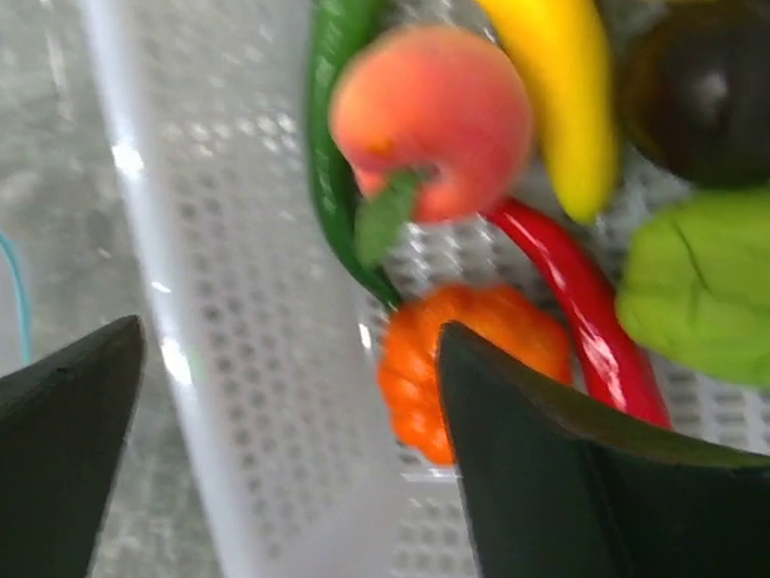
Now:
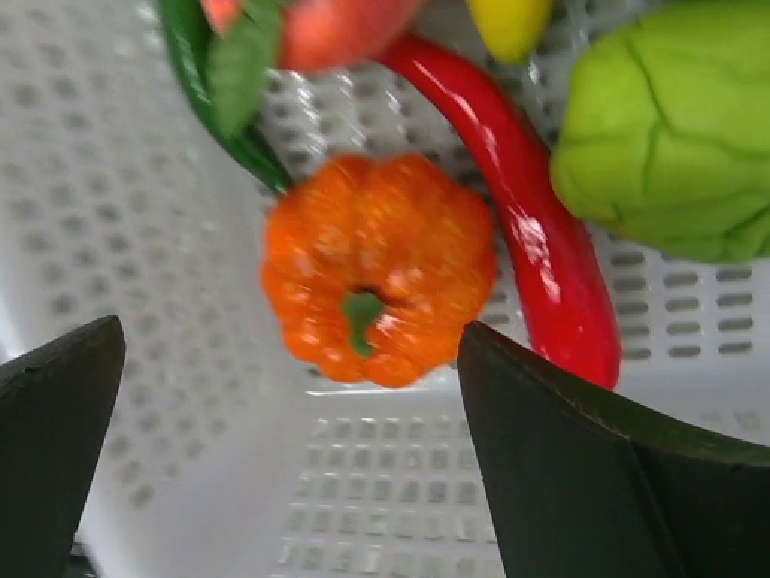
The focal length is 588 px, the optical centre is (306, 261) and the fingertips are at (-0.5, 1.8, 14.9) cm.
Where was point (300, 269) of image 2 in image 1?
[413, 370]
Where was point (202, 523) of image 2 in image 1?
out of view
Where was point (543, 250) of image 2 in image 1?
[610, 366]
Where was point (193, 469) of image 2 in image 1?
[310, 533]
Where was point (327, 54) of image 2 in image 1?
[447, 215]
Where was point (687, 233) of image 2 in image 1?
[724, 362]
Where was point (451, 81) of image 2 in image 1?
[535, 231]
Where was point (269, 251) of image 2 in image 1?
[384, 354]
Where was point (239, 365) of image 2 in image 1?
[347, 448]
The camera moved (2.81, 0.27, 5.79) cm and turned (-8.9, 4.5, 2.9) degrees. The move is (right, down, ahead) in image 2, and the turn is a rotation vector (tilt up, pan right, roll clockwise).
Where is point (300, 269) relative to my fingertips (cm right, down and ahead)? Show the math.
Match in image 1: (413, 370)
Lens distortion: small
With the camera's turn undone = (413, 370) rotated by (8.9, -4.5, -2.9) degrees = (367, 273)
Disparity in x = 367 - 300 = 67 px
Pixels from centre = 367 - 306 = 61 px
Depth = (focal length * move right - pixels from centre * move ahead) / disparity = (588 * 2.81 - 61 * 5.79) / 67 = (1652.28 - 353.19) / 67 = 1299.09 / 67 = 19.4 cm
Right of the camera = (x - centre x) * depth / focal length = (300 - 306) * 19.4 / 588 = -0.2 cm
Down from the camera = (y - centre y) * depth / focal length = (269 - 261) * 19.4 / 588 = 0.3 cm
From the fingertips = (right, down, depth) - fingertips = (-0.2, 0.3, 19.4) - (-0.5, 1.8, 14.9) = (0.3, -1.5, 4.5) cm
Between the fingers? no
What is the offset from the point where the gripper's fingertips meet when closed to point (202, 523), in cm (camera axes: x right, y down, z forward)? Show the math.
Match in image 1: out of view, so can't triangulate
Estimated depth: about 21.5 cm
Right of the camera: about -3.9 cm
Down from the camera: about 9.7 cm
From the fingertips = (right, down, depth) - fingertips = (-3.9, 9.7, 21.5) - (-0.5, 1.8, 14.9) = (-3.4, 7.9, 6.6) cm
Between the fingers? no
